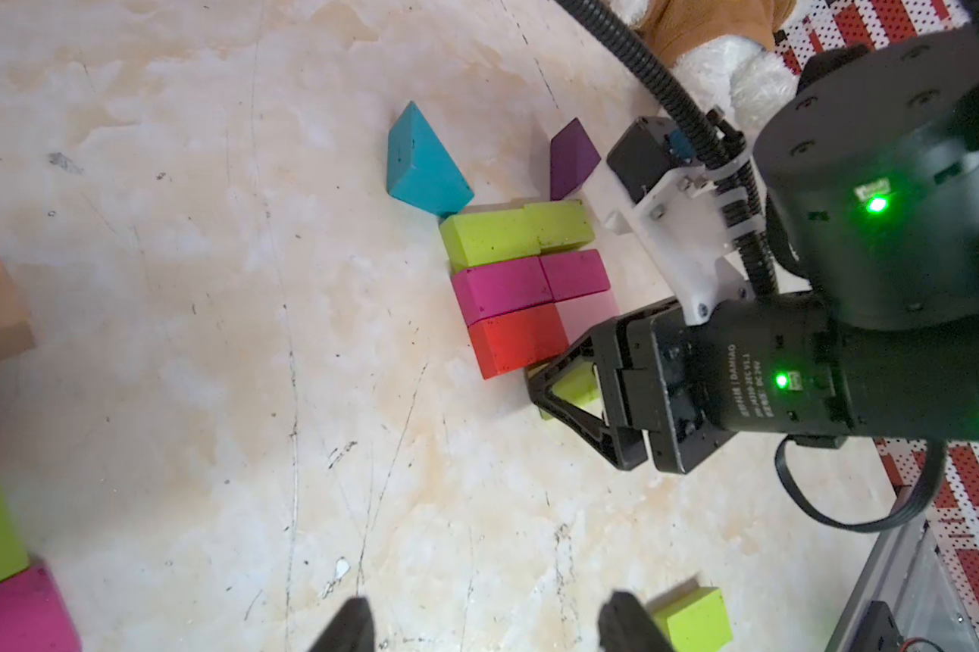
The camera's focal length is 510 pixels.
Prompt: After swapping the teal wedge at <422, 161> with the purple wedge at <570, 157>, is the purple wedge at <570, 157> on the right or left side of the teal wedge at <422, 161>, as seen by the camera?
Response: left

Prompt: To grab the teal wedge at <422, 161> from the side while staying clear of the purple wedge at <570, 157>, approach from its left or right side, camera's view?
Response: left

